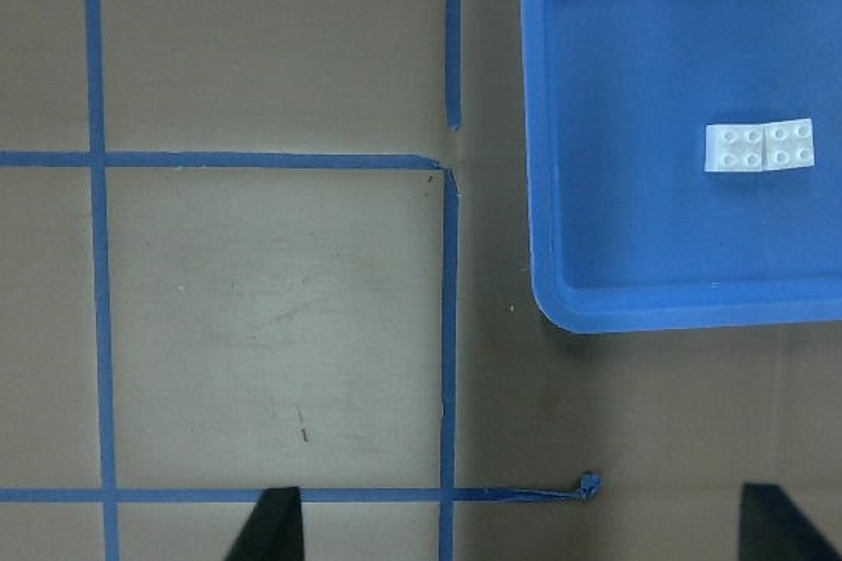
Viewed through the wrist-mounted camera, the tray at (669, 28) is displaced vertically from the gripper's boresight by 16.5 centimetres up.
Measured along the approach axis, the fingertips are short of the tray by 35.1 centimetres.
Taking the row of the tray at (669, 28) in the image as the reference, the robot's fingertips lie below it.
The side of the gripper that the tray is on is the right.
